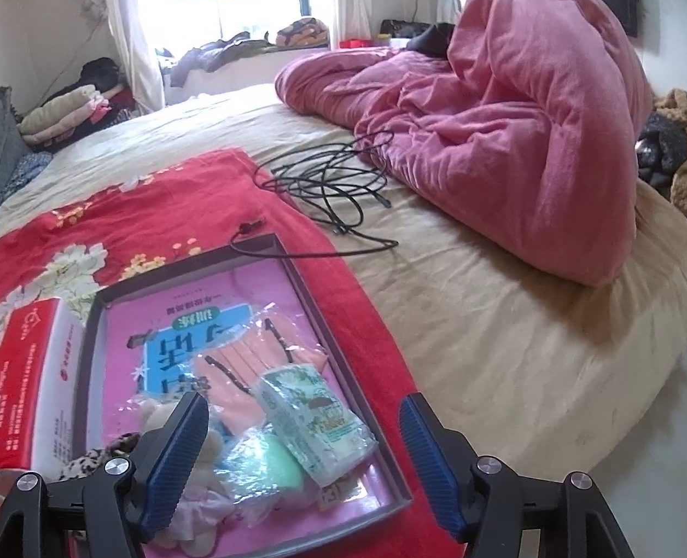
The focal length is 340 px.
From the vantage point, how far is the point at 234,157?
64.6 cm

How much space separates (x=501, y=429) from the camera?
22.6 cm

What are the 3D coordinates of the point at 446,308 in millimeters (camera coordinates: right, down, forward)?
(102, 27, 323)

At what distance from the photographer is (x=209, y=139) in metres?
0.835

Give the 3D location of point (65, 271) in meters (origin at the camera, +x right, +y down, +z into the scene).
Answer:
(-0.426, -0.023, 0.393)

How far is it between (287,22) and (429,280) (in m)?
3.072

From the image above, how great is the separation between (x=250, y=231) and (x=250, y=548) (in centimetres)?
36.7

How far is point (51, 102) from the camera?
1177 mm

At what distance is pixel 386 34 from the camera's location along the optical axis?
2.553 metres

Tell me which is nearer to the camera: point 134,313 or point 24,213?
point 134,313

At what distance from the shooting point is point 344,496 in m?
0.187

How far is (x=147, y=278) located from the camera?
332 millimetres

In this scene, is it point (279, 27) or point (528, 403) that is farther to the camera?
point (279, 27)

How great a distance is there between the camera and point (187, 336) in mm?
296

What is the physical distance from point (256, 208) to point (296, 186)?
0.283ft

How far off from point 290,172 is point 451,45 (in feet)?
1.248

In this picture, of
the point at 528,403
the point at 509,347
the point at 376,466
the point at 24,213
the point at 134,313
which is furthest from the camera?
the point at 24,213

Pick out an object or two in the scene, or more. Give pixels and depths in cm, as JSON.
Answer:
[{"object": "tissue pack", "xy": [319, 422], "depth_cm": 18.1}, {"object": "bed", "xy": [505, 329], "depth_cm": 30.0}]
